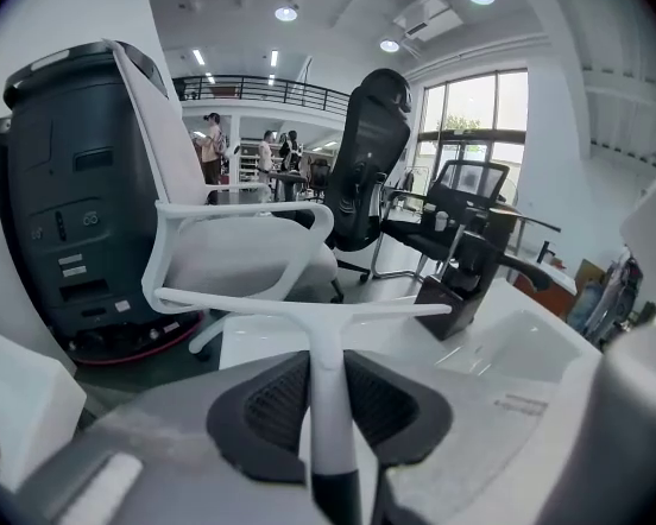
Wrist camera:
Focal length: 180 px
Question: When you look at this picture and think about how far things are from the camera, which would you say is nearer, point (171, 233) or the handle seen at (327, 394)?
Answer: handle seen at (327, 394)

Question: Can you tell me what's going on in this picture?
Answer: It shows a bright, high-ceilinged indoor space with several office chairs, a large dark machine on the left, people standing in the background and a railed upper level, with a black-and-white gripper in the foreground.

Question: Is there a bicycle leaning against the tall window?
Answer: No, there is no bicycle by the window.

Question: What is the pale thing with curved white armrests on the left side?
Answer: It is an office chair.

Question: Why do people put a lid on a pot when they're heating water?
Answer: A lid traps heat and steam, so the water boils faster.

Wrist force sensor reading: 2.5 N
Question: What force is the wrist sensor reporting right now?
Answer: 2.5 N

